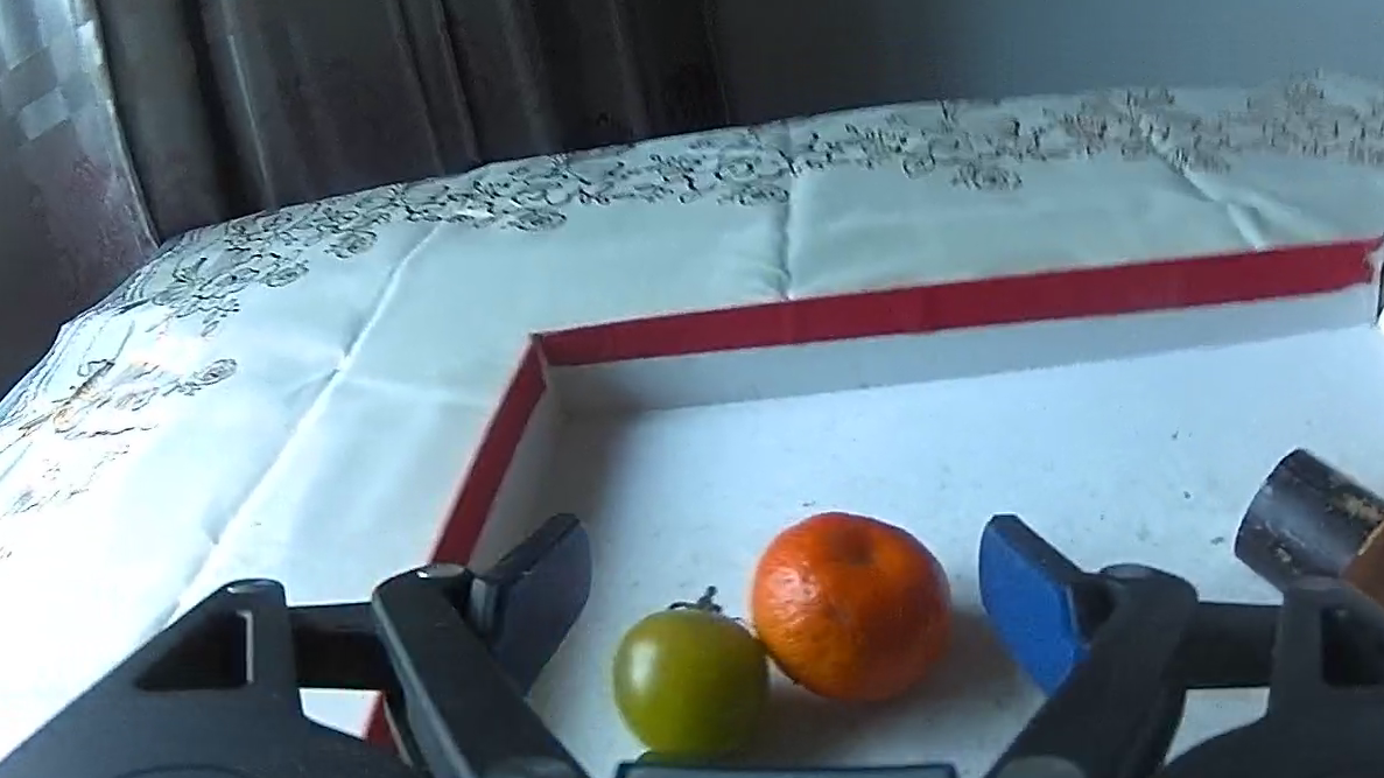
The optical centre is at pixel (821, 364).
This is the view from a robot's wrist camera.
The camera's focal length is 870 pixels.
**Can you work out the 3D position of the big orange tangerine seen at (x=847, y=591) relative to the camera? Please use x right, y down, z forward and give the numbers in meters.**
0.012, 0.058, 0.179

